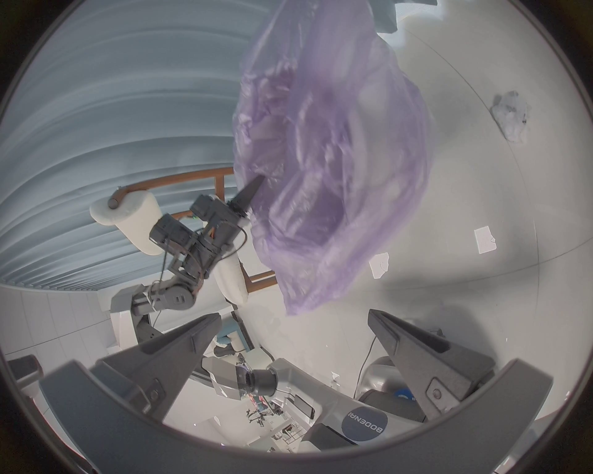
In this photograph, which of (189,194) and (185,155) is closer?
(185,155)

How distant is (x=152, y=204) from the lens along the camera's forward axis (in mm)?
420

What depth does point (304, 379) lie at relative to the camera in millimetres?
341

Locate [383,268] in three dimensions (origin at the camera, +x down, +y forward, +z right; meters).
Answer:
(0.110, 0.507, 0.307)

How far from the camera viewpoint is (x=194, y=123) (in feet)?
1.23

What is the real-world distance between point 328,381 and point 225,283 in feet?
3.84

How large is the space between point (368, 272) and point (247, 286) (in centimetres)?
43.2

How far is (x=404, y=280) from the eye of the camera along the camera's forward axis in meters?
0.45

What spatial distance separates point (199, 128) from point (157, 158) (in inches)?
8.78

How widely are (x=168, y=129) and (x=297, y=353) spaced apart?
65.93 inches

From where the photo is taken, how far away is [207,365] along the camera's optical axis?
0.30 m

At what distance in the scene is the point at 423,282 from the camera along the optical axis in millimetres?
397

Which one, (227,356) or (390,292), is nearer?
(390,292)

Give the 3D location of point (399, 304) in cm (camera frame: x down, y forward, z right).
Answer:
(23.4, 47.1, 36.5)

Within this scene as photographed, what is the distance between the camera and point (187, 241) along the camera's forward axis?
24.6 centimetres

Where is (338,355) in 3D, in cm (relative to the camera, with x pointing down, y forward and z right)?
(68.9, 78.5, 25.6)

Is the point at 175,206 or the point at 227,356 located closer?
the point at 175,206

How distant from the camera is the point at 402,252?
44.1 cm

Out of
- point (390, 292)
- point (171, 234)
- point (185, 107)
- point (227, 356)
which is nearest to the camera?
point (171, 234)

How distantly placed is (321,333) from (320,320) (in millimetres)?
105

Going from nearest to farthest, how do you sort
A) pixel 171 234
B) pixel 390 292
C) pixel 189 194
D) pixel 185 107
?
pixel 171 234
pixel 185 107
pixel 390 292
pixel 189 194

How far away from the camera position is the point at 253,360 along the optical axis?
1868 mm

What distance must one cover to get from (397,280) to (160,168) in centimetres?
96.7
